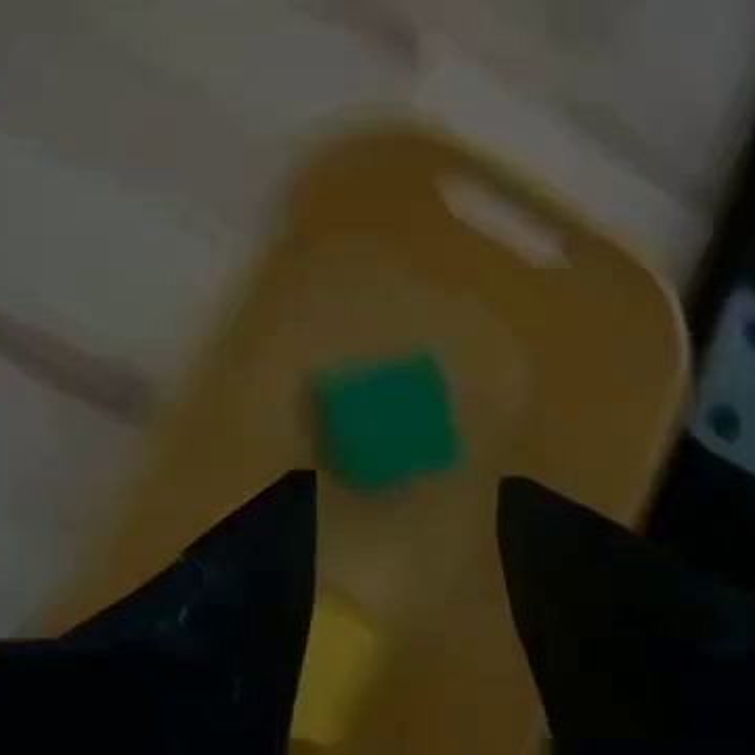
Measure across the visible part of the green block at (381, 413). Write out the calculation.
Physical size ~ 3.4 cm
Endpoints: (372, 360), (396, 490)
Size in the image = sqrt((396 - 372)**2 + (490 - 360)**2) = 132 px
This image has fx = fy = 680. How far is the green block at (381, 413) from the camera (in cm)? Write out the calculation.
Distance from the camera = focal length * physical size / size in the image = 680 * 3.4 / 132 = 17.5 cm
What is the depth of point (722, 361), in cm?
20.4
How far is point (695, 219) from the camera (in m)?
0.232
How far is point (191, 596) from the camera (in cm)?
6.6
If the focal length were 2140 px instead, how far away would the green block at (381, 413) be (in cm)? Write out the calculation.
Distance from the camera = focal length * physical size / size in the image = 2140 * 3.4 / 132 = 55.1 cm
